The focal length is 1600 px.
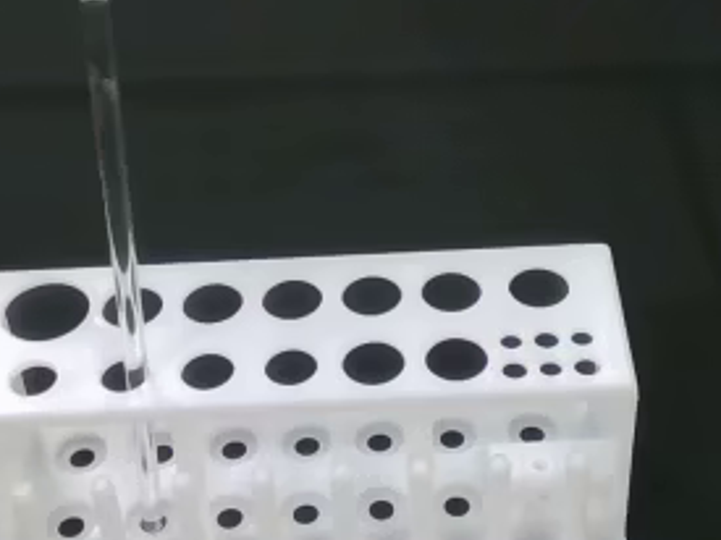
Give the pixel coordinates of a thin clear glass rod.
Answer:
(116, 174)

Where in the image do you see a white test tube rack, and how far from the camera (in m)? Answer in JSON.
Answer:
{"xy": [308, 436], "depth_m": 0.577}

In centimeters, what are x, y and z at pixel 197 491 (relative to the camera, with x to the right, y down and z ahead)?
(-5.6, 7.6, 56.1)

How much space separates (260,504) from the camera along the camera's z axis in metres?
0.58

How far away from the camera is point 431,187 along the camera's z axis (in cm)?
74.5

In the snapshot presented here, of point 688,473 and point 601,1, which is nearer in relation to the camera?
point 688,473

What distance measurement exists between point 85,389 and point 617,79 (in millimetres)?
362

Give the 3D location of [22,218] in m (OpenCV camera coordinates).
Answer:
(-0.155, -0.024, 0.738)

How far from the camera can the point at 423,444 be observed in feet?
1.82

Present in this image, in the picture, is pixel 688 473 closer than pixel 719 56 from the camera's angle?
Yes

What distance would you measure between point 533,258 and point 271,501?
0.422 ft

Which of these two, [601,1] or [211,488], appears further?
[601,1]

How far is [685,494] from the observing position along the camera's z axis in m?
0.62

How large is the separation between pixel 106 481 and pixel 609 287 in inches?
7.45

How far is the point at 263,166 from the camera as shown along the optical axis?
76.0 cm

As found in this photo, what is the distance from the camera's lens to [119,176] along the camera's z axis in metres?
0.48

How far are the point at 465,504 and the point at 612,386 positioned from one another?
0.10 metres

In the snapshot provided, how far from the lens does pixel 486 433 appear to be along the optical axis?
55.3 cm

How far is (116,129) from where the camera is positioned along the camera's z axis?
1.546ft
